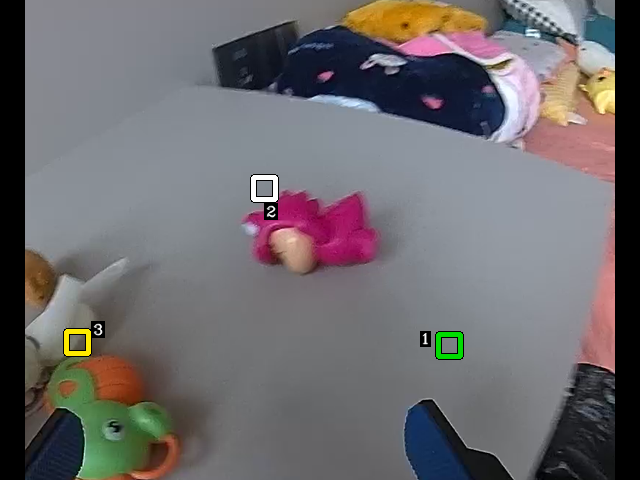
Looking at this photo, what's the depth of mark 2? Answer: 32.0 centimeters
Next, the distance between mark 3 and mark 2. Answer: 17.4 centimeters
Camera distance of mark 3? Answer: 18.8 centimeters
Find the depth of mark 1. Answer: 20.0 centimeters
